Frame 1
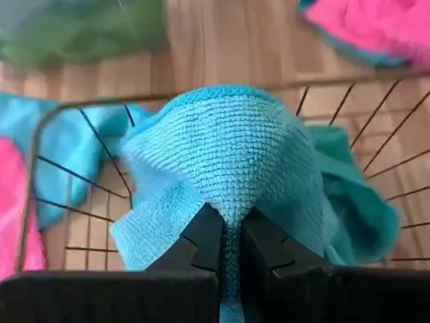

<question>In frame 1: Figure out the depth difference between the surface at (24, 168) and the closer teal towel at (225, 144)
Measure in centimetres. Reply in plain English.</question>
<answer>The depth offset of the surface at (24, 168) relative to the teal towel at (225, 144) is 18.6 centimetres.</answer>
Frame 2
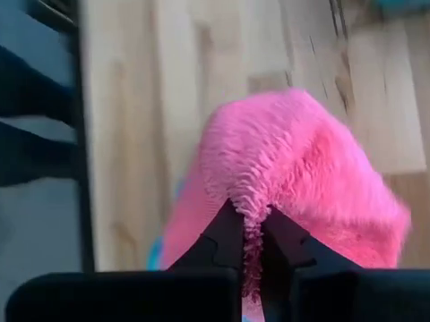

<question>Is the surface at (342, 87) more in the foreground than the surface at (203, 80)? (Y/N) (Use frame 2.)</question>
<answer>Y.</answer>
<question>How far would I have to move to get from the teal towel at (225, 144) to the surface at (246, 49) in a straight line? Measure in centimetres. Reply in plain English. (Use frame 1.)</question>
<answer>As the crow flies, the teal towel at (225, 144) to the surface at (246, 49) is 29.0 centimetres.</answer>
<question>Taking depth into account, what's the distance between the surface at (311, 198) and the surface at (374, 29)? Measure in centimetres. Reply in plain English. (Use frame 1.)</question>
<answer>Measured in 3D, the distance from the surface at (311, 198) to the surface at (374, 29) is 30.0 centimetres.</answer>
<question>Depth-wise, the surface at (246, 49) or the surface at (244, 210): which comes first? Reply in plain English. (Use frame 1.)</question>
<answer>Between the surface at (246, 49) and the surface at (244, 210), the one closer to the camera is the surface at (244, 210).</answer>
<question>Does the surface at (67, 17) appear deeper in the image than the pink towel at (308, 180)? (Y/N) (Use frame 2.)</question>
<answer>Y.</answer>
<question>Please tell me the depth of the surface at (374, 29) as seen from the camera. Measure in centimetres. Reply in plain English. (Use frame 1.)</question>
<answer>The depth at the surface at (374, 29) is 32.0 centimetres.</answer>
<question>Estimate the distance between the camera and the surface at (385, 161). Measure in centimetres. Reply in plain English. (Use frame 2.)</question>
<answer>The image puts the surface at (385, 161) at a depth of 22.4 centimetres.</answer>
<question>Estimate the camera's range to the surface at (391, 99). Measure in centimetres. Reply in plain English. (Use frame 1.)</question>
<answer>Relative to the camera, the surface at (391, 99) sits at a depth of 32.2 centimetres.</answer>
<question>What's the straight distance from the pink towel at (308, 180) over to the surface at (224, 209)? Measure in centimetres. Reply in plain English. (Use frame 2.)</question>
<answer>The surface at (224, 209) lies at a distance from the pink towel at (308, 180) of about 3.8 centimetres.</answer>
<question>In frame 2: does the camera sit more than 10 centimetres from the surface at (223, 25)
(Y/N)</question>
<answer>Y.</answer>
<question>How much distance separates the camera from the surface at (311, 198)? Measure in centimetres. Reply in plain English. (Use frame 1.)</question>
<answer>In camera coordinates, the surface at (311, 198) has a depth of 10.2 centimetres.</answer>
